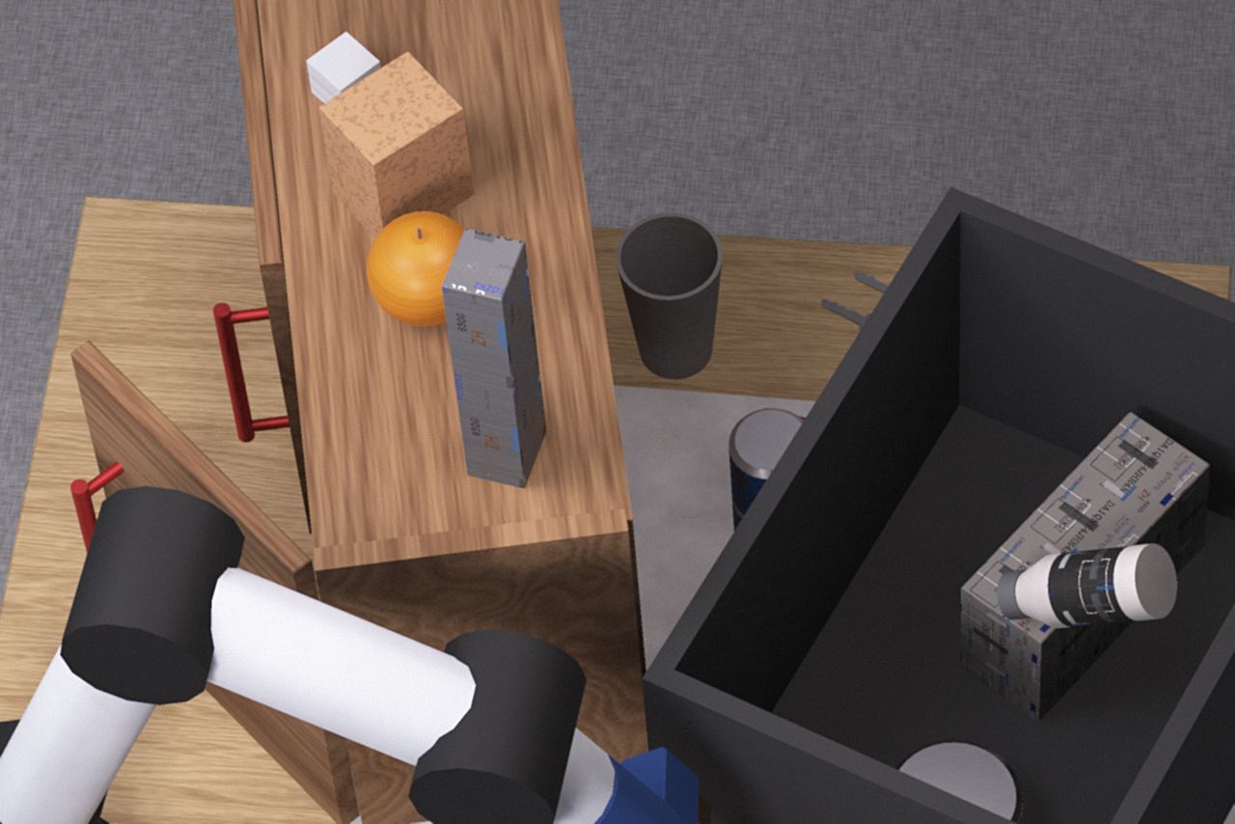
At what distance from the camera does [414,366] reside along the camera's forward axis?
311.5cm

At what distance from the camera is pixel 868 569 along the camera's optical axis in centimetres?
337.8

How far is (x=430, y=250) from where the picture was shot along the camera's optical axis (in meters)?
3.085

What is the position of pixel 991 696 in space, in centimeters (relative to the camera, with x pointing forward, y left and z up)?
(332.1, -23.6, -17.9)

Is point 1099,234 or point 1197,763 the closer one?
point 1197,763

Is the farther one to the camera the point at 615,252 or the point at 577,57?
the point at 577,57

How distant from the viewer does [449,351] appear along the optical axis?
312.0cm

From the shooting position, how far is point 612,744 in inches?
127.69

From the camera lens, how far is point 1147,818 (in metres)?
3.040

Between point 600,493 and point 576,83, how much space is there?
1.414 m

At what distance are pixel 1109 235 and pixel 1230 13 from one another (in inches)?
10.01

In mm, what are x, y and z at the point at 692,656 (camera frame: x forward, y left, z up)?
(3115, -44, -145)

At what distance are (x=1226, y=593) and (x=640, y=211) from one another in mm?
1106

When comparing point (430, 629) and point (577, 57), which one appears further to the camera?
point (577, 57)

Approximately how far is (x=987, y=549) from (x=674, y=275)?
0.279 meters

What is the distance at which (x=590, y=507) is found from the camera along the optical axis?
10.020 ft

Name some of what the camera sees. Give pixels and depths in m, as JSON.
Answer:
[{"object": "bottle", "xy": [1091, 587], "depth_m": 3.168}, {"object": "cup", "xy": [672, 290], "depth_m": 3.471}]

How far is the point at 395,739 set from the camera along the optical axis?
2933mm
